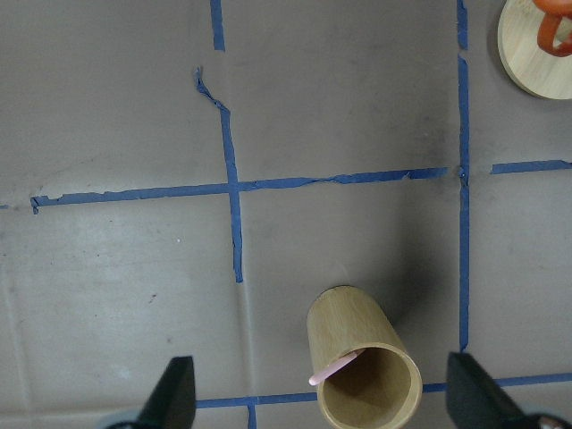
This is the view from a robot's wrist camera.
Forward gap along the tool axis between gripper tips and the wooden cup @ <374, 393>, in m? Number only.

0.200

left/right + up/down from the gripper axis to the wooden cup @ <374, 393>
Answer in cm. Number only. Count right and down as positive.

[+6.4, +12.1]

